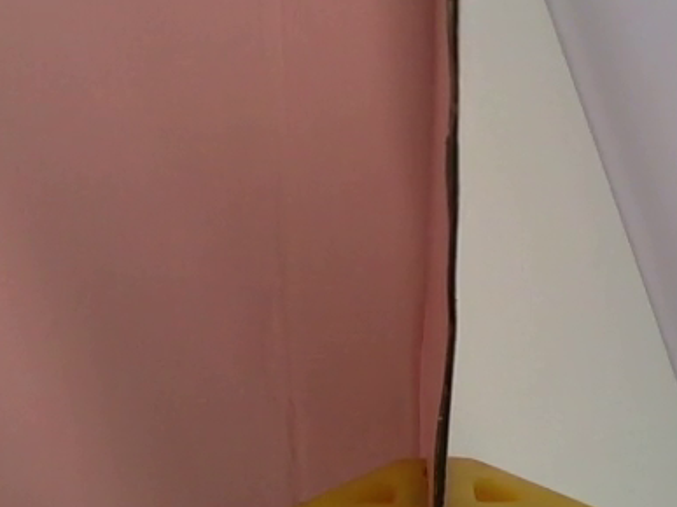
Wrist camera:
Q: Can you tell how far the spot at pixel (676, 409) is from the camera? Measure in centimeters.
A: around 45.9cm
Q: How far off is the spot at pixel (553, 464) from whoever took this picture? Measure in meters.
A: around 0.345m
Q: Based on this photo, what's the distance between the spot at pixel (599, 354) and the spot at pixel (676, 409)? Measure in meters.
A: around 0.111m
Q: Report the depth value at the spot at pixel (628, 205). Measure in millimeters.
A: around 485mm
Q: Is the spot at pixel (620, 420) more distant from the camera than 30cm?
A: yes
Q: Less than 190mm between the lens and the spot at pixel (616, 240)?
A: no
